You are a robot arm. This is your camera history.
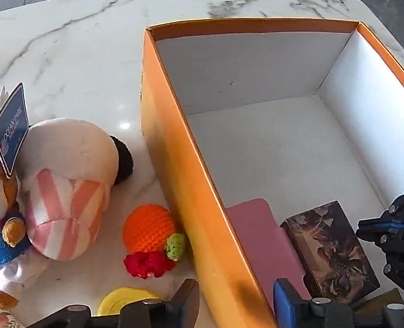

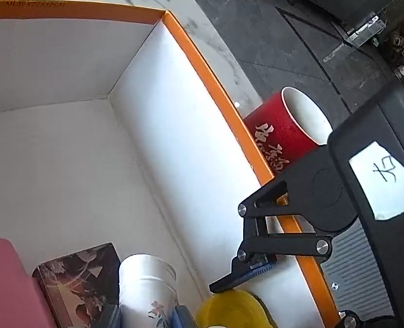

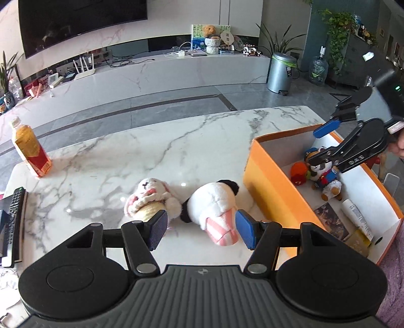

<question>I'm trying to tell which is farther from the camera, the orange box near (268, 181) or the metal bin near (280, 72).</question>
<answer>The metal bin</answer>
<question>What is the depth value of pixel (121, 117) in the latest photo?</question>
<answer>129.5 cm</answer>
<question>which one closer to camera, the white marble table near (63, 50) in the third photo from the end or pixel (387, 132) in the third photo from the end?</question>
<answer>Pixel (387, 132) in the third photo from the end</answer>
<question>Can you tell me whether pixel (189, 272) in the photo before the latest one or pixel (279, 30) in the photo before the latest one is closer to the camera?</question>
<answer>Pixel (189, 272) in the photo before the latest one</answer>
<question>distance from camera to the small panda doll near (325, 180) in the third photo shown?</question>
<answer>34.4 cm</answer>
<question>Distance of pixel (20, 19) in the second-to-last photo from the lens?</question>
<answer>18.6 cm</answer>
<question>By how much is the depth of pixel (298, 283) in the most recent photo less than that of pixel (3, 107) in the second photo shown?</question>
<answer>19.8 cm</answer>
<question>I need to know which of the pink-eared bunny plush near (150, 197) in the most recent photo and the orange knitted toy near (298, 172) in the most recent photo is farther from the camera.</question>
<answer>The orange knitted toy</answer>
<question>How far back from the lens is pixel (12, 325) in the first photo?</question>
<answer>19.9 cm</answer>
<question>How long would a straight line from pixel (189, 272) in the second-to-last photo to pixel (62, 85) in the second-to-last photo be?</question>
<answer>17.8 cm</answer>
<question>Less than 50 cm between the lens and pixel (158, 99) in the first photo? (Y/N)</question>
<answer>Y</answer>
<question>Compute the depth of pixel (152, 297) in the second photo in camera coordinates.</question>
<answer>12.0 cm</answer>
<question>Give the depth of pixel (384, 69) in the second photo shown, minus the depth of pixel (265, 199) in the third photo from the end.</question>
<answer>324.6 cm</answer>
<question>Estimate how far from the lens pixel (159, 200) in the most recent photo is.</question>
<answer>27.6 cm</answer>
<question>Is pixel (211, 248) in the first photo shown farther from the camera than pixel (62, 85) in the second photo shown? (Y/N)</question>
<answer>N</answer>
